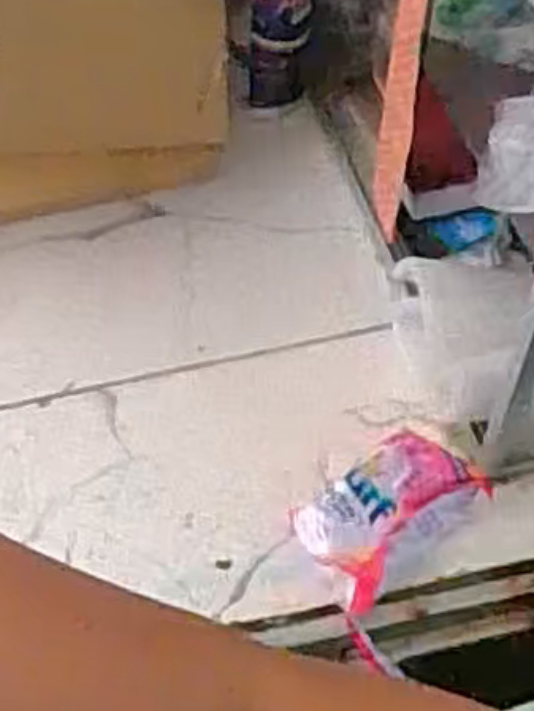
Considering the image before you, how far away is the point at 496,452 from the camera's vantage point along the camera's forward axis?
0.676m

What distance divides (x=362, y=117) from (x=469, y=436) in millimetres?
277

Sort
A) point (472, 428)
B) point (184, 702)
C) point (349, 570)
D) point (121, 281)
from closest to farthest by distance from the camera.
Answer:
point (184, 702) < point (349, 570) < point (472, 428) < point (121, 281)

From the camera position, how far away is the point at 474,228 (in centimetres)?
74.7

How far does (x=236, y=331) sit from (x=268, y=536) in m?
0.163

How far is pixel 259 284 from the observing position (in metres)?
0.777

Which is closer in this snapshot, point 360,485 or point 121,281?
point 360,485

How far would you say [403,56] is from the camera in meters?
0.642

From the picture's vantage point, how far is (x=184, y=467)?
67.6 centimetres

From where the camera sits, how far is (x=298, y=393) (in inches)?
28.29

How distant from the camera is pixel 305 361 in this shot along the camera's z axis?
73.5cm

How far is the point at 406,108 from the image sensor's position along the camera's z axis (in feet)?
2.211

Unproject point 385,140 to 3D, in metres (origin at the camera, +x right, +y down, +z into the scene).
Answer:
(0.075, -0.138, 0.699)

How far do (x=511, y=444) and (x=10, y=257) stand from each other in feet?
1.253

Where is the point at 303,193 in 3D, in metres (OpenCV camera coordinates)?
(0.027, -0.122, 0.820)

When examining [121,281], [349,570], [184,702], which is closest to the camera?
[184,702]

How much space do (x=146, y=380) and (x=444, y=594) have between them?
0.776ft

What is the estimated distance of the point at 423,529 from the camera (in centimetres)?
65.4

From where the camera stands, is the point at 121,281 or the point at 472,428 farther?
the point at 121,281

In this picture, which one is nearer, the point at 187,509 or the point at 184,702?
the point at 184,702

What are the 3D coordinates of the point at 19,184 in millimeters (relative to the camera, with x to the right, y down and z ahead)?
(-174, -121, 744)

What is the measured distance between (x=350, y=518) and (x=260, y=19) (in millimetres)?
398

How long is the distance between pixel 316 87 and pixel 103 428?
1.058 feet
